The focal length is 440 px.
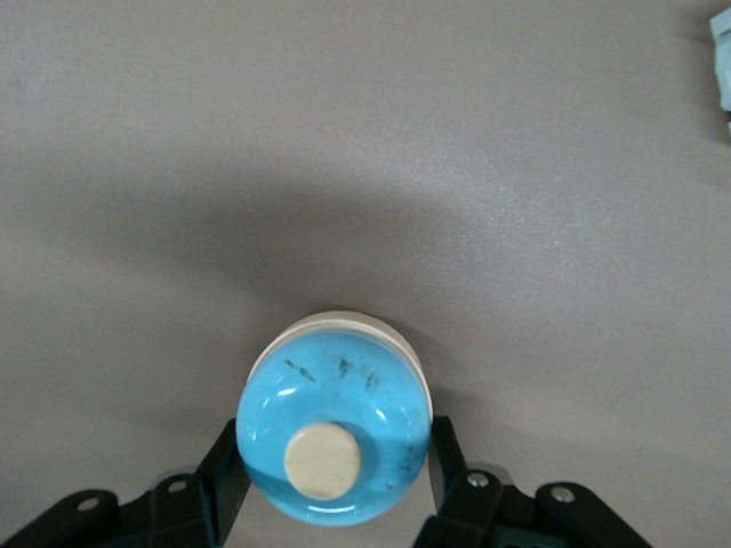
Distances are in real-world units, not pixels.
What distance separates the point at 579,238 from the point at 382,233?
0.225 ft

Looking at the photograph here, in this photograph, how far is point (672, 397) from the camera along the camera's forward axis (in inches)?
6.27

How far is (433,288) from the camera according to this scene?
0.156 meters

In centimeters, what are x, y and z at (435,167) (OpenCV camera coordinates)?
(2.3, -3.7, 15.1)

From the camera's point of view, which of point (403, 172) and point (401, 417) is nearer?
point (401, 417)

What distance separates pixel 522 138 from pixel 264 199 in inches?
3.58

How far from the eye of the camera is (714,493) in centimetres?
16.3

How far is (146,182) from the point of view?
6.09 inches

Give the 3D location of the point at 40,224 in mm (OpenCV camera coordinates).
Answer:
(-118, -19, 158)

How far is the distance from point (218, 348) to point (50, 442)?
7.8 cm

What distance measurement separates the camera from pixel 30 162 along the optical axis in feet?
0.509

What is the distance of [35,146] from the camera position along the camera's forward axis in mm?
154

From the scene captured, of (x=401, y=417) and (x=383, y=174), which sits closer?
(x=401, y=417)

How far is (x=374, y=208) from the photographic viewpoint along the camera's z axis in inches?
6.04

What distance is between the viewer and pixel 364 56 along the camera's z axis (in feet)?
0.483

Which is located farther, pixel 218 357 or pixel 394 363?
pixel 218 357
